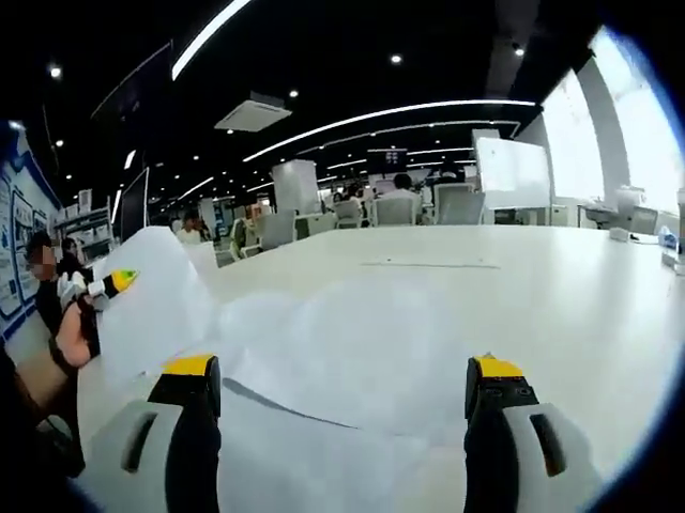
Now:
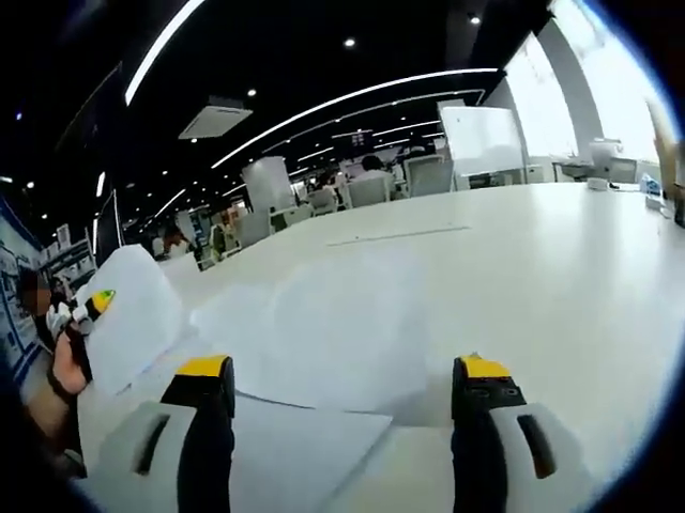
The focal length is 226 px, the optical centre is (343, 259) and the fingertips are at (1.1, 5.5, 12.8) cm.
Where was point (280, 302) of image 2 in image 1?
[308, 314]
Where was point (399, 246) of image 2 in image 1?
[429, 275]
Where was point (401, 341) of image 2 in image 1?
[426, 368]
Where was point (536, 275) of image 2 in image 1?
[552, 320]
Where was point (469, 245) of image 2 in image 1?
[493, 281]
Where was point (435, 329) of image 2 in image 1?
[459, 361]
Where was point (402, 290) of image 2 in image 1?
[429, 317]
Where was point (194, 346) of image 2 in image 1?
[216, 346]
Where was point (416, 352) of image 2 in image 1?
[440, 380]
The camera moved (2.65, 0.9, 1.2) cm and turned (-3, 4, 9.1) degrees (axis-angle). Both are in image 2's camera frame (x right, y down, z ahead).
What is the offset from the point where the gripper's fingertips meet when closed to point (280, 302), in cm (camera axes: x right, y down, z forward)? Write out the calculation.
Match in image 1: (308, 314)
Lens distortion: too large to triangulate
Depth ≈ 27.3 cm
Right of the camera ≈ -7.8 cm
Down from the camera ≈ 5.5 cm
From the fingertips = (right, down, depth) − fingertips = (-7.8, 5.5, 27.3) − (1.1, 5.5, 12.8) = (-8.9, 0.0, 14.5) cm
Is that point where the fingertips would close? no
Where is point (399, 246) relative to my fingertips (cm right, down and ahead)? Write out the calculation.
Match in image 1: (429, 275)
Lens distortion: too large to triangulate
Depth ≈ 36.3 cm
Right of the camera ≈ 9.3 cm
Down from the camera ≈ -2.2 cm
From the fingertips = (right, down, depth) − fingertips = (9.3, -2.2, 36.3) − (1.1, 5.5, 12.8) = (8.2, -7.7, 23.5) cm
Is that point where the fingertips would close? no
